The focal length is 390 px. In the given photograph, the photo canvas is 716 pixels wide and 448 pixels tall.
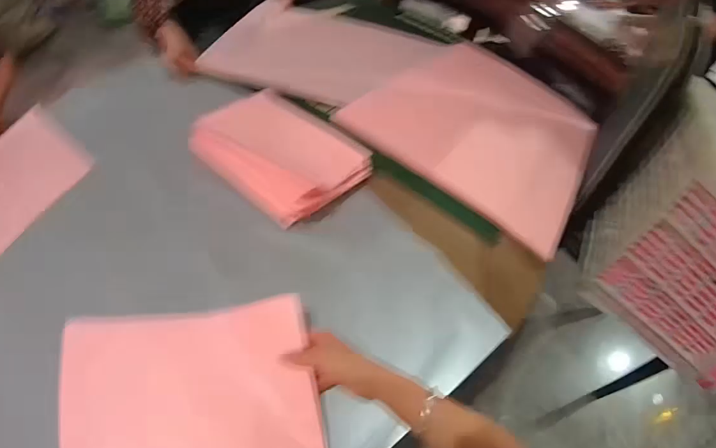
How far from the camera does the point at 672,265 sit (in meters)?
0.556

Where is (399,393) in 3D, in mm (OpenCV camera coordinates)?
(46, 185, 402)

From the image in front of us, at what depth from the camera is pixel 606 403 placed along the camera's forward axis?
1.107m

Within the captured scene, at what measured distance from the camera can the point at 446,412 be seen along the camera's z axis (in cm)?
37.6

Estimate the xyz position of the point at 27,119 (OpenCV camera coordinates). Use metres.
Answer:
(-0.755, -0.274, 0.646)

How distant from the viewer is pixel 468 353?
0.541 metres

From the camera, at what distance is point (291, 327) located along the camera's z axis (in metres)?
0.461

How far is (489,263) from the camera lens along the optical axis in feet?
2.069

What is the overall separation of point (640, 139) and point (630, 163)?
69 mm

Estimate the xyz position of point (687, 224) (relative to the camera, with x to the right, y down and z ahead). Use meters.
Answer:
(0.565, -0.021, 0.498)

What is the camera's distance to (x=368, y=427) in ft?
1.456

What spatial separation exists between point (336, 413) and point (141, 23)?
100.3 cm

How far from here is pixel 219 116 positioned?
2.204 ft

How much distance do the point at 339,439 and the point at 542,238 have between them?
528mm

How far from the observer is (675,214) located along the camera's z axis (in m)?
0.510
